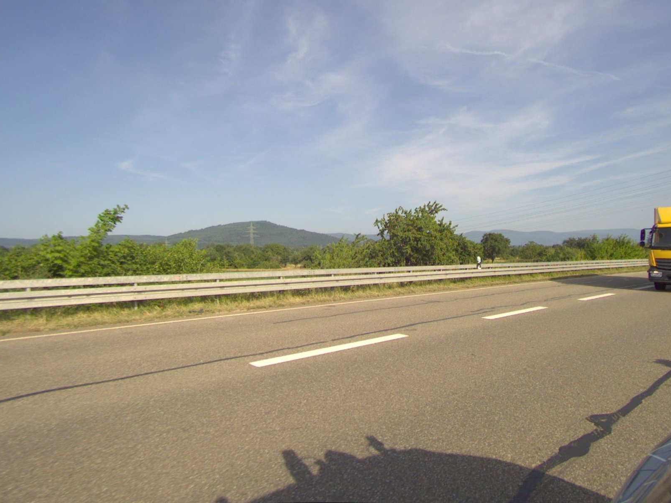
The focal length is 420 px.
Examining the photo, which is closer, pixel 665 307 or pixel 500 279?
pixel 665 307

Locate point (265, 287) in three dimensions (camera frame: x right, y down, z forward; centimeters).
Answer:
(-191, 94, 1128)

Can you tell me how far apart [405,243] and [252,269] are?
3240 centimetres

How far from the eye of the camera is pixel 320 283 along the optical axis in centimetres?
1255

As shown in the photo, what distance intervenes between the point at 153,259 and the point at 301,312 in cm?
821

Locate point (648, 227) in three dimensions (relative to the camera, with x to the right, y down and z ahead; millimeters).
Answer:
(12528, -915, 16974)

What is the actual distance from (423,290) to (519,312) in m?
5.21

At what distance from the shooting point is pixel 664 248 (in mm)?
16321

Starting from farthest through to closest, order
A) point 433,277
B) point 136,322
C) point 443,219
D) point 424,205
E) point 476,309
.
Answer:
1. point 424,205
2. point 443,219
3. point 433,277
4. point 476,309
5. point 136,322

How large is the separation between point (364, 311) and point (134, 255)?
1003 cm

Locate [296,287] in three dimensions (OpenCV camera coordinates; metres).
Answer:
(-1.19, 1.05, 12.63)

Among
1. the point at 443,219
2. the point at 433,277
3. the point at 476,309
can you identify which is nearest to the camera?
the point at 476,309

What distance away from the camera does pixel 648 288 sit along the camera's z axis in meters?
16.5

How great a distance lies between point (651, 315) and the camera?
969cm

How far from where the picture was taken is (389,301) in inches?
470

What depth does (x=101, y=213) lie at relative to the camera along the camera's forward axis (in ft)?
40.3

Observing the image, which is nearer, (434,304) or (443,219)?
(434,304)

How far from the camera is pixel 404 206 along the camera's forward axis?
39.7m

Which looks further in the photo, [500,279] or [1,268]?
[500,279]

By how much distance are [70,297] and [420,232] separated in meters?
28.8

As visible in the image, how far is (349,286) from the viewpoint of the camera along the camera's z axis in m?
13.9

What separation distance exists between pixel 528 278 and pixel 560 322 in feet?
42.4

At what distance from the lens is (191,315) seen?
9233mm
